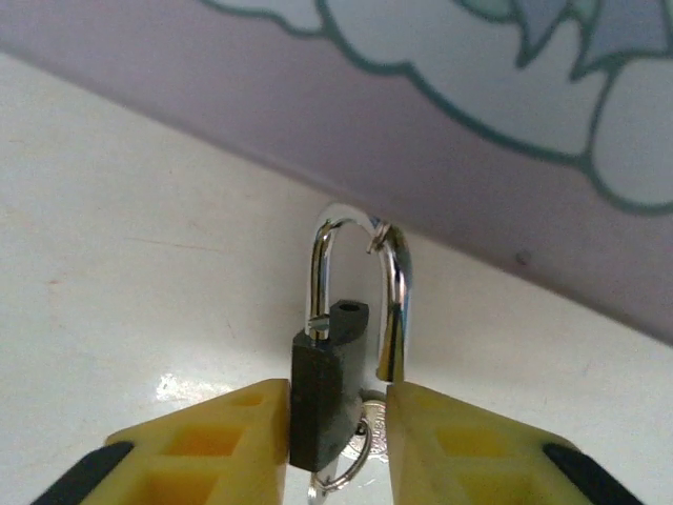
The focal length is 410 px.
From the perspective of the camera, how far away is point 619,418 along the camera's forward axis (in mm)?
112

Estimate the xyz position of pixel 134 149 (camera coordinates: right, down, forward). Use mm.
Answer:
(-53, -27, 110)

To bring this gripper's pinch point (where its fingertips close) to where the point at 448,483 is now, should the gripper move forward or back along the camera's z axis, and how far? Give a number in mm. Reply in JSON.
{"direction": "back", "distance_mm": 38}

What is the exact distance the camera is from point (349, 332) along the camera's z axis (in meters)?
0.091

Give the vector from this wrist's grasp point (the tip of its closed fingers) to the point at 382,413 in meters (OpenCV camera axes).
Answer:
(0.012, 0.012, 0.022)

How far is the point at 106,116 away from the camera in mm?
109

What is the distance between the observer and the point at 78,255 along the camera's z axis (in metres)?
0.115

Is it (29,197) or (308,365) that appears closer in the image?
(308,365)

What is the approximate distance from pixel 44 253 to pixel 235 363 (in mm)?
63

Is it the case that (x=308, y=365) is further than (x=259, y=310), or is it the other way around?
(x=259, y=310)

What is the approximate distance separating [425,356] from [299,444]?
0.045 metres

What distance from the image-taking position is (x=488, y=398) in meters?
0.114

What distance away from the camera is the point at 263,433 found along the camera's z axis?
68 mm

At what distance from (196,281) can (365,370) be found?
0.174ft

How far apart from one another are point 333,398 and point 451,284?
0.150ft

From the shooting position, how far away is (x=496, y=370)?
11.3cm

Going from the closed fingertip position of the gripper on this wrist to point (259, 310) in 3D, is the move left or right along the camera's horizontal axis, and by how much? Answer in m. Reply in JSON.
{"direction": "left", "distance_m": 0.022}

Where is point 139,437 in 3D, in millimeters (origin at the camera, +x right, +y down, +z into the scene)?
(-31, 30, 66)

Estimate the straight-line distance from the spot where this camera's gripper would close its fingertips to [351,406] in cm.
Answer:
0.5

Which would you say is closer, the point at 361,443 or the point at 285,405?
the point at 285,405

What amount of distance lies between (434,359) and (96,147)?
0.356 feet

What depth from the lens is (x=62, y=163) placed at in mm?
112

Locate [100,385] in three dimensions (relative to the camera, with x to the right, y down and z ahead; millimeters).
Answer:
(-69, 40, 121)

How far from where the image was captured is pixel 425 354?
0.113 m

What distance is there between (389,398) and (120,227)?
0.084 meters
